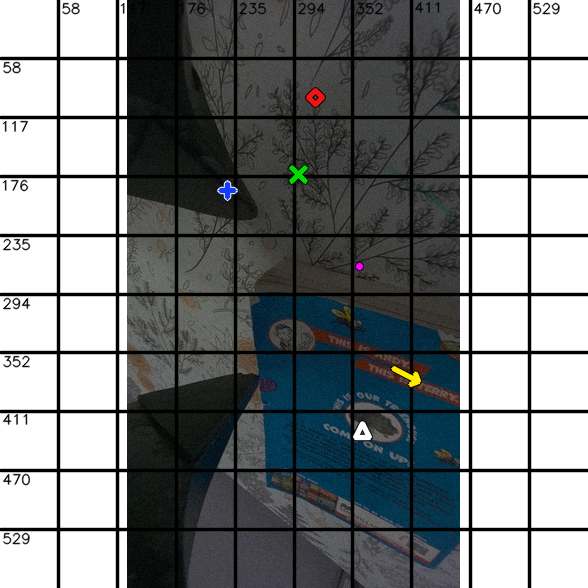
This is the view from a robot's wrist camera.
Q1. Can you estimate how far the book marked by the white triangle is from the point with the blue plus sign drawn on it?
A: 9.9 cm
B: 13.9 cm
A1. B: 13.9 cm

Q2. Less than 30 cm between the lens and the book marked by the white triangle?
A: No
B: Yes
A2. B: Yes

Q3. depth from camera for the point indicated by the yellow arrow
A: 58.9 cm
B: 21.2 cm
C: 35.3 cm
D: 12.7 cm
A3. D: 12.7 cm

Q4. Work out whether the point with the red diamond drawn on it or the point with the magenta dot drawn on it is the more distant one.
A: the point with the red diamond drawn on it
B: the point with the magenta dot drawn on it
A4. B: the point with the magenta dot drawn on it

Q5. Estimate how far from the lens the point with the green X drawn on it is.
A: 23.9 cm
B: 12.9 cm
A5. B: 12.9 cm

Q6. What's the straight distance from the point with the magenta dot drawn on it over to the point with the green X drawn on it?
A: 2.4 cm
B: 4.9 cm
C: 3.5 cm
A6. B: 4.9 cm

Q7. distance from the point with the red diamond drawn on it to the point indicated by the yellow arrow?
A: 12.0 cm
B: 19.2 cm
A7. A: 12.0 cm

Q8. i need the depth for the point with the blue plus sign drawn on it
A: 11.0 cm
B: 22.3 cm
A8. A: 11.0 cm

